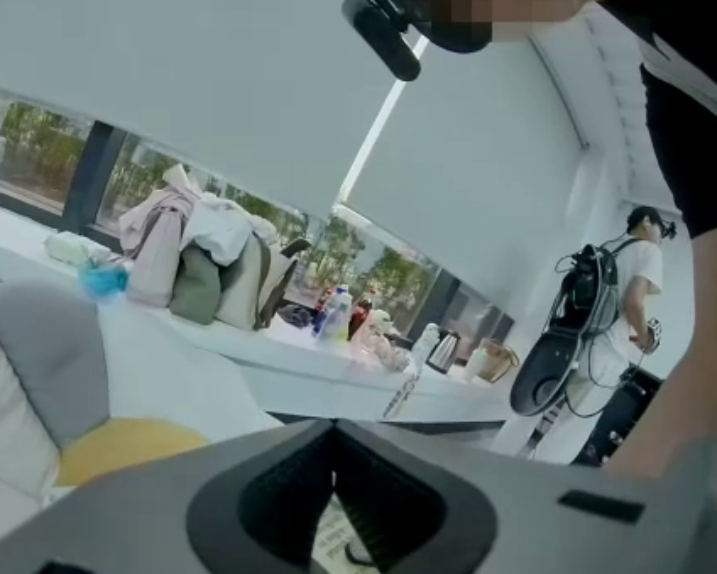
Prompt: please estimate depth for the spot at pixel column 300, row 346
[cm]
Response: It's 77.0cm away.

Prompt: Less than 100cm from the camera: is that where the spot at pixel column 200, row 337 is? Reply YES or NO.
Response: YES

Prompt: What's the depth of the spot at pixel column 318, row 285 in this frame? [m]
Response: It's 1.136m away.

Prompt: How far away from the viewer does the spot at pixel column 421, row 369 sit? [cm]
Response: Around 120.9cm.

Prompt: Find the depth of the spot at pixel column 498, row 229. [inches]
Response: I'd say 54.8in.

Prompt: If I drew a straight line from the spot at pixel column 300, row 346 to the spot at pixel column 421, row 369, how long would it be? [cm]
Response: ~69.8cm

